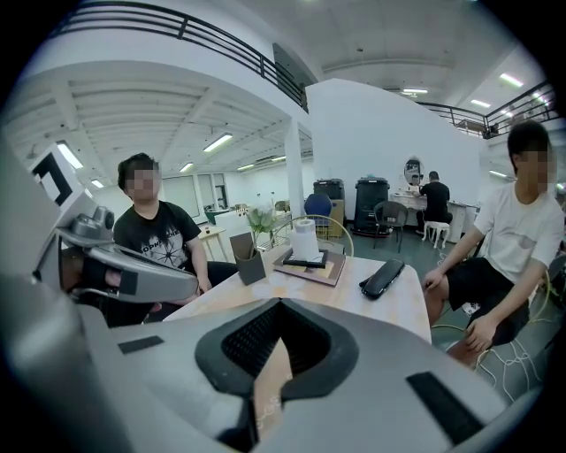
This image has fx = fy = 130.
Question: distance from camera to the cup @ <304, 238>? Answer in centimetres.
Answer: approx. 43.4 cm

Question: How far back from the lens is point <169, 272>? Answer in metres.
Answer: approx. 0.096 m

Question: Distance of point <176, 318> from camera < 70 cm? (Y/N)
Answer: Y

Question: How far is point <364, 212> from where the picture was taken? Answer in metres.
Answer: approx. 2.154 m

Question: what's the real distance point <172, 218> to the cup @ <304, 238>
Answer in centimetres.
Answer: approx. 70.0 cm

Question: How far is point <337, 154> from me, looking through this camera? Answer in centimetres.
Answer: approx. 260.9 cm

